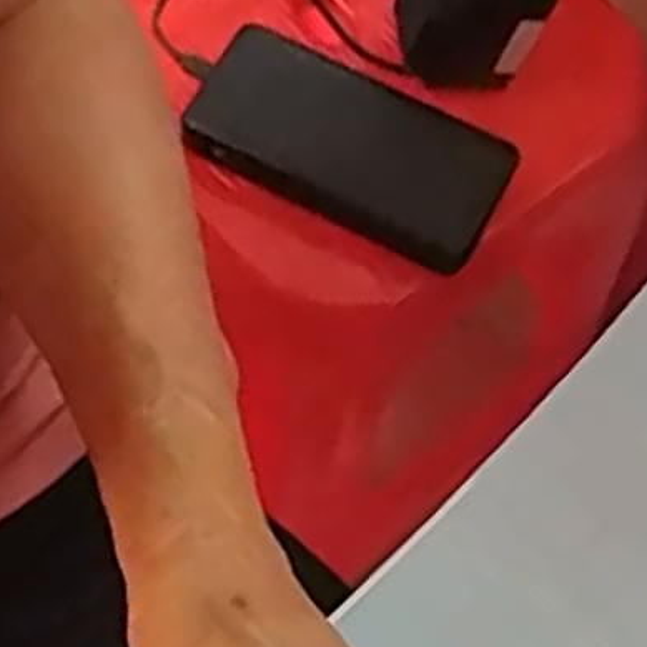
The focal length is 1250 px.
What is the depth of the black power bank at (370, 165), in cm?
61.5
